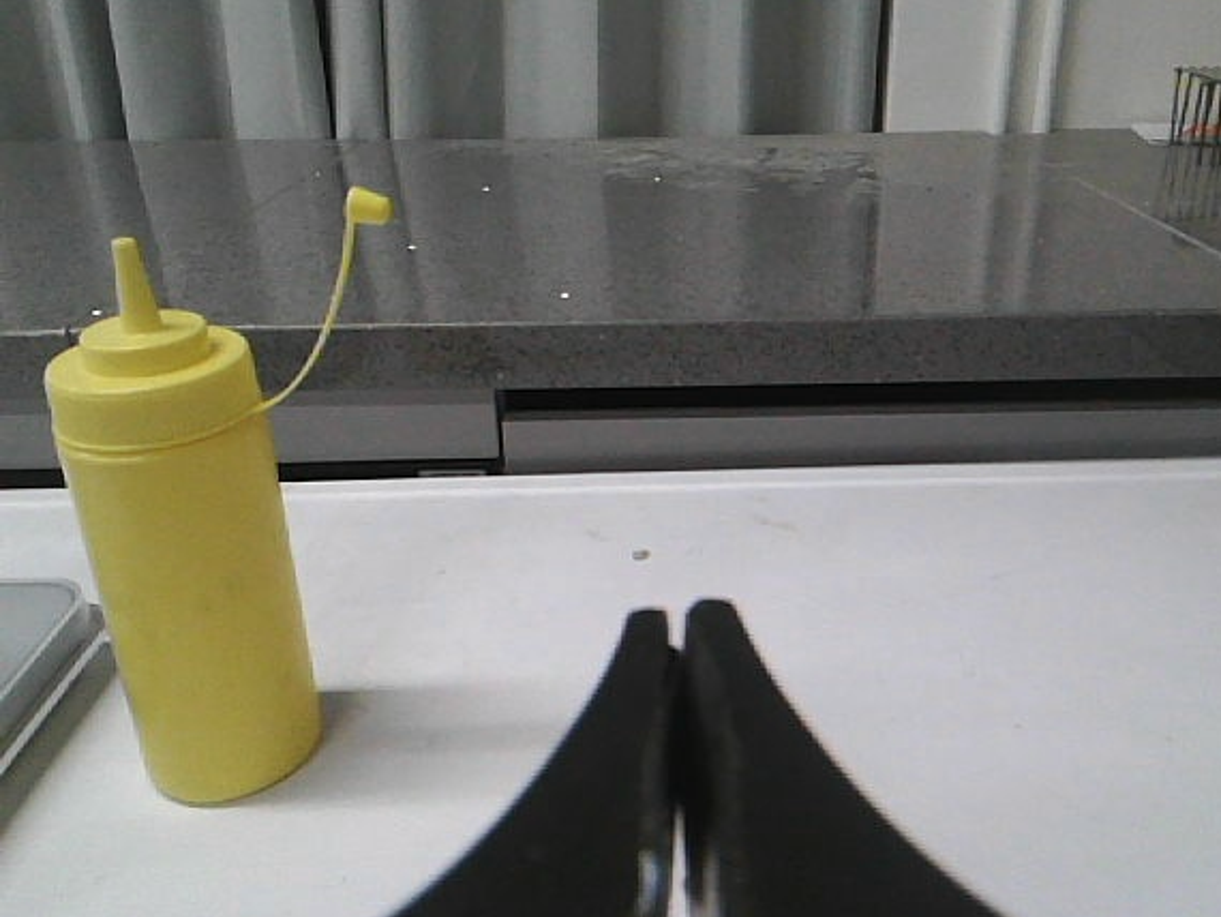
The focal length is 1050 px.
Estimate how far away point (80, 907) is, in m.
0.343
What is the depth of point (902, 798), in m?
0.384
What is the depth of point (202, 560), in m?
0.342
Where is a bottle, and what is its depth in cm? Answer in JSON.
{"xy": [159, 421], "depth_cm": 32.2}
